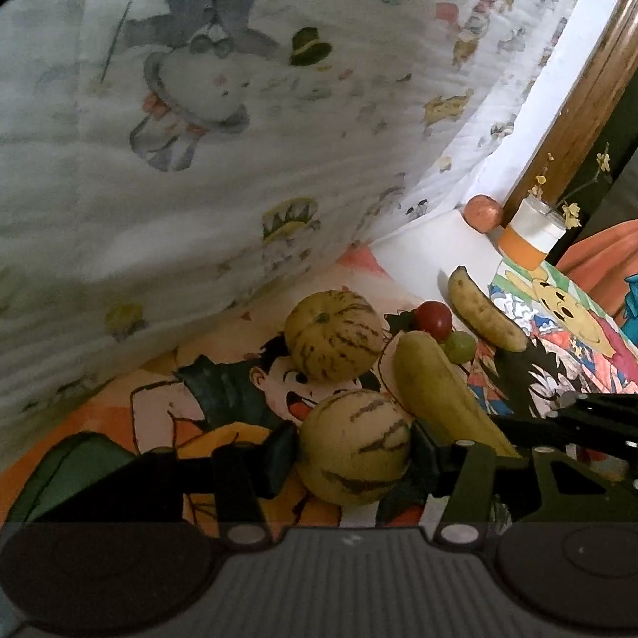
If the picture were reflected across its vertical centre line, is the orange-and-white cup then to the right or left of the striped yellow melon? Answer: Left
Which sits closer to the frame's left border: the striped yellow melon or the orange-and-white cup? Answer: The striped yellow melon
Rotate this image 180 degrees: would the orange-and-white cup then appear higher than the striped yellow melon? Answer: No
